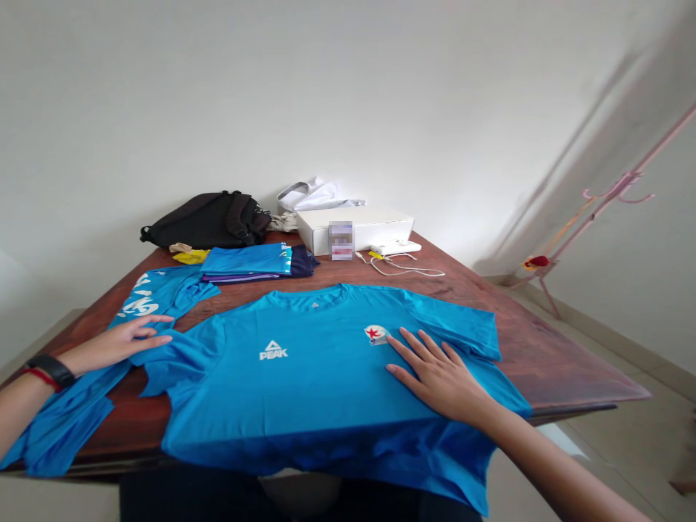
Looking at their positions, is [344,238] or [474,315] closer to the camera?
[474,315]

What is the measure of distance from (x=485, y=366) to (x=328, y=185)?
90.0cm

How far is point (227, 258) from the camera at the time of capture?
572mm

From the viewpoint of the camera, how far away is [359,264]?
697mm

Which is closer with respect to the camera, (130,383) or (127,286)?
(130,383)

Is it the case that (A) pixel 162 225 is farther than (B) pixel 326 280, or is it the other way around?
(A) pixel 162 225

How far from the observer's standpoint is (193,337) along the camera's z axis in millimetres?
394

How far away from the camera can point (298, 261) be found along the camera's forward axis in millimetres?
658

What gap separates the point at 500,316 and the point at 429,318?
0.158 metres

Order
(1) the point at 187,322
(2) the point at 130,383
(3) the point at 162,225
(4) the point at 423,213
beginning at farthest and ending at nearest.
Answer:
(4) the point at 423,213 → (3) the point at 162,225 → (1) the point at 187,322 → (2) the point at 130,383

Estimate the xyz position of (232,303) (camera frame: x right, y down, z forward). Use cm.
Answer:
(-27.9, 13.5, 49.8)

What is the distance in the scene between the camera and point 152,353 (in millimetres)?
335

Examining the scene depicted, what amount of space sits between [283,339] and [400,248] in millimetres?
510

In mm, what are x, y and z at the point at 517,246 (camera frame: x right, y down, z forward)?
(999, -120, 1580)

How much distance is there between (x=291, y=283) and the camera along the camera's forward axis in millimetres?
577

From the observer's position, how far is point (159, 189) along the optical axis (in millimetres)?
899

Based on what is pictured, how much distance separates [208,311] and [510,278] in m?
2.080

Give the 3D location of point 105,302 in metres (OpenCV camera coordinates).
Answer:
(-0.614, 0.139, 0.466)

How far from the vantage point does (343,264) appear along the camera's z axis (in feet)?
2.272

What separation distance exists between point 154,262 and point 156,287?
0.209m

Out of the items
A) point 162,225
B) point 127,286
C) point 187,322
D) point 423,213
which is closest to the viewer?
point 187,322

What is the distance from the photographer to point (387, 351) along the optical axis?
42.6 cm

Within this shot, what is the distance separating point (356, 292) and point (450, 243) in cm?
104.9
